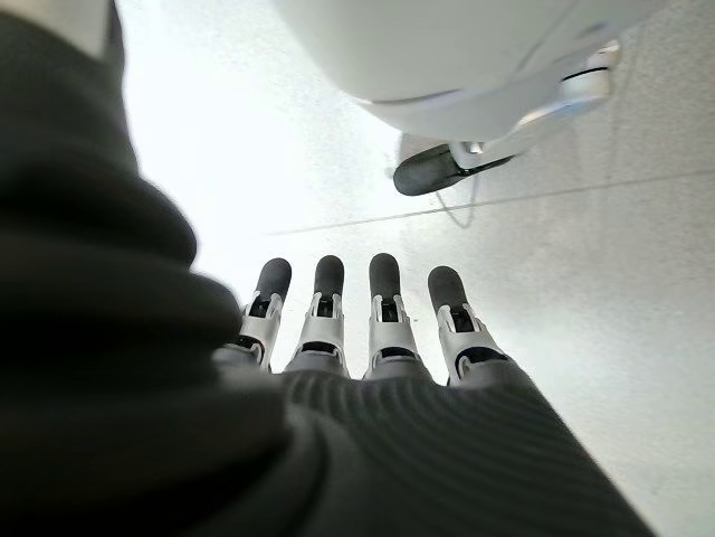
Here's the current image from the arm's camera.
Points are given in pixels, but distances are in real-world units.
As the crow flies, point x=203, y=139 to point x=707, y=177 is 74 cm.
As the crow flies, point x=385, y=244 to point x=522, y=347 is 26 cm.
As the crow flies, point x=613, y=395 to point x=396, y=229 is 41 cm.
The scene depth at point x=522, y=347 is 52 cm.
In this photo, of point x=203, y=139 and point x=707, y=177, the more distant one is point x=203, y=139.
By my estimate, point x=385, y=244 is 55 cm from the camera.
From the lens, point x=613, y=395 is about 49 cm away.
From the lens, point x=704, y=336 is about 44 cm away.
